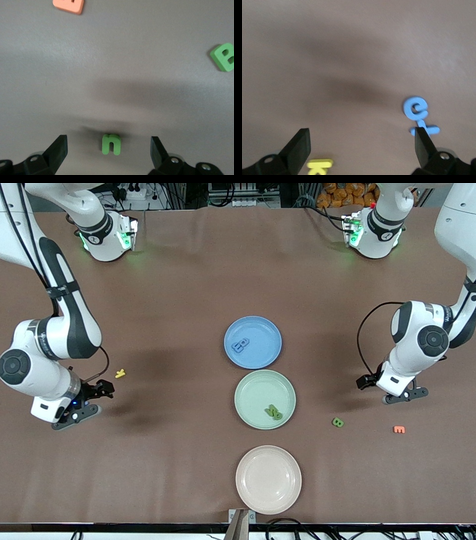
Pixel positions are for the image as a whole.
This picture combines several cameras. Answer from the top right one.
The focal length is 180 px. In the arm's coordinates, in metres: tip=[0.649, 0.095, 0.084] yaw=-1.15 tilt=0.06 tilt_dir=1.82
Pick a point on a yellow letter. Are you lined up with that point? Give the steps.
Yellow letter: pixel (319, 164)
Spot straight below the gripper: (369, 101)
Gap right in the image ≈ -0.073 m
Gap up in the image ≈ -0.093 m
Image right, in the arm's axes = (cos(yaw), sin(yaw)) = (cos(-1.15), sin(-1.15)) = (0.408, -0.913)
Image up, in the arm's axes = (-sin(yaw), cos(yaw)) = (0.913, 0.408)
Move = gap right · image right + gap up · image up = -0.073 · (0.408, -0.913) + (-0.093) · (0.913, 0.408) = (-0.115, 0.029) m
Target = tip + move = (0.649, 0.095) + (-0.115, 0.029) = (0.534, 0.124) m
Length of the move = √((-0.115)² + 0.029²) = 0.119 m
Lined up (within 0.02 m)? 0.119 ≥ 0.02, so no
